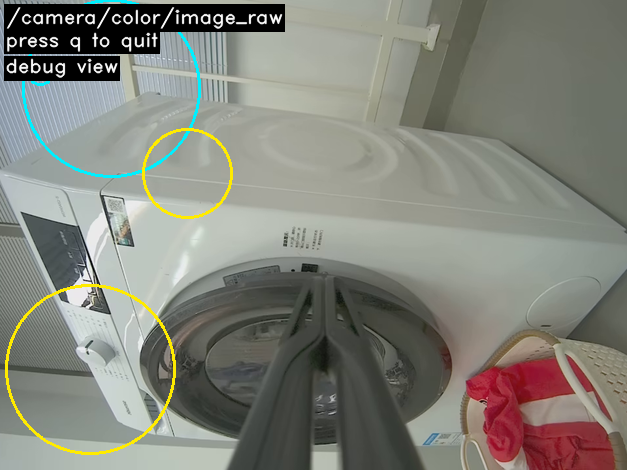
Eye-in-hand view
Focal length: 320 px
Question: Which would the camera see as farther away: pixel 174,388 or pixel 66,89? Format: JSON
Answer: {"value": "pixel 66,89"}

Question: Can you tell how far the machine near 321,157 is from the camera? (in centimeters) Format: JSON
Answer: {"value_cm": 56}

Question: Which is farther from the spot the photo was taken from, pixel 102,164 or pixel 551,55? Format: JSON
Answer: {"value": "pixel 551,55"}

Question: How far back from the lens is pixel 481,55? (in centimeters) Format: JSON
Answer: {"value_cm": 96}

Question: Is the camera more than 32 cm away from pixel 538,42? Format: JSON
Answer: {"value": true}

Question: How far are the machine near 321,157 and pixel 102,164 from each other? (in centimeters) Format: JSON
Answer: {"value_cm": 32}

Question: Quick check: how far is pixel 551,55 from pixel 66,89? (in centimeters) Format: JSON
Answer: {"value_cm": 163}

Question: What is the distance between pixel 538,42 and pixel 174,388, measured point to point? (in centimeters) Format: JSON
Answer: {"value_cm": 103}

